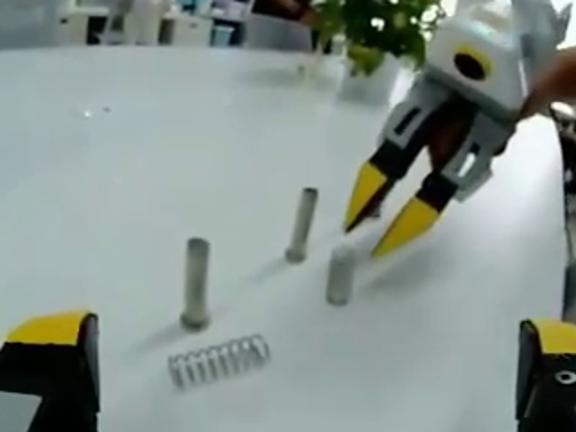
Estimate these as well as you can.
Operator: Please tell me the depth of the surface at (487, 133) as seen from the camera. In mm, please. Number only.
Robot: 230
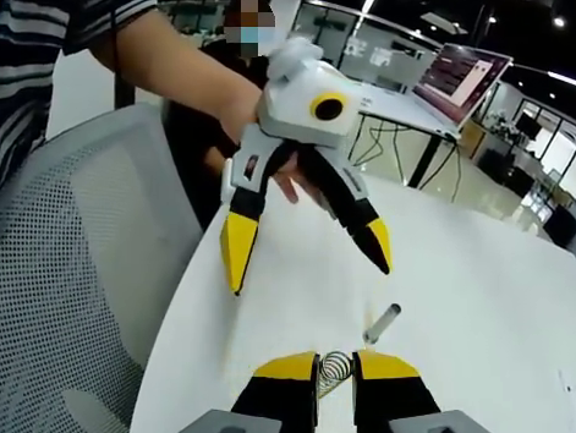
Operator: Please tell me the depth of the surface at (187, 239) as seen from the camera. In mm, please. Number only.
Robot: 296
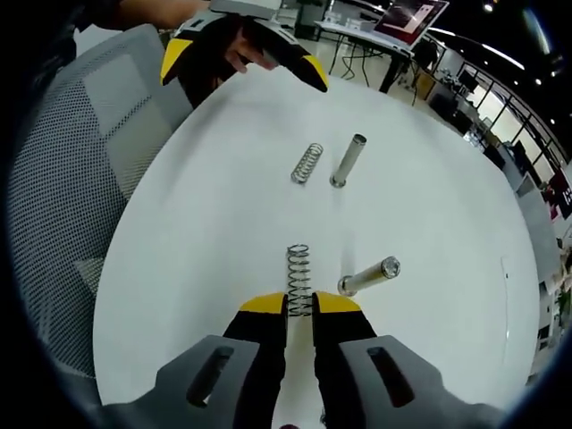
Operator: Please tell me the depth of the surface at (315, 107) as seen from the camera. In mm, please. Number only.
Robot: 268
